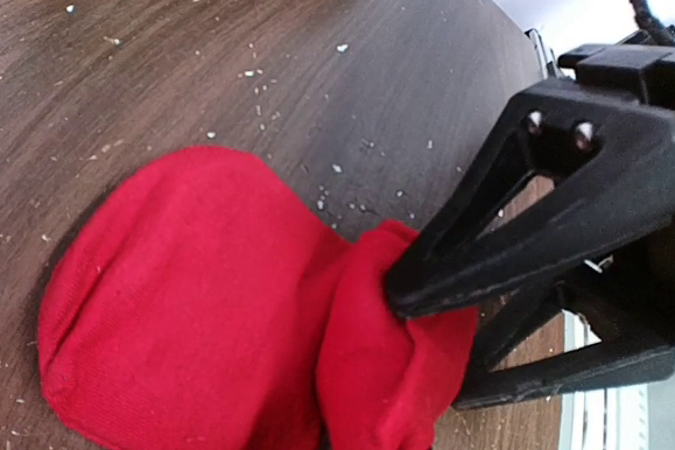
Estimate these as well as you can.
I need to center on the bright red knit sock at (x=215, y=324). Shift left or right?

left

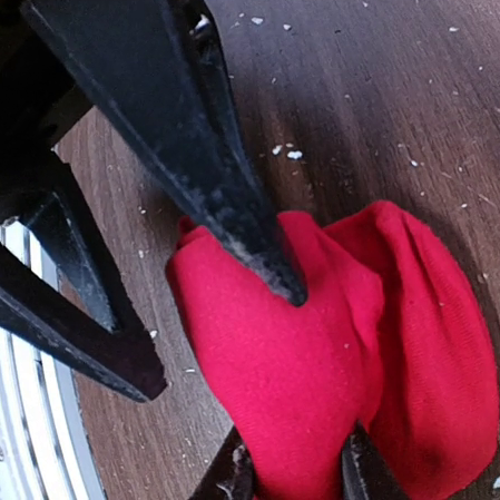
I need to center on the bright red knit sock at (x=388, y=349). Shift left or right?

right

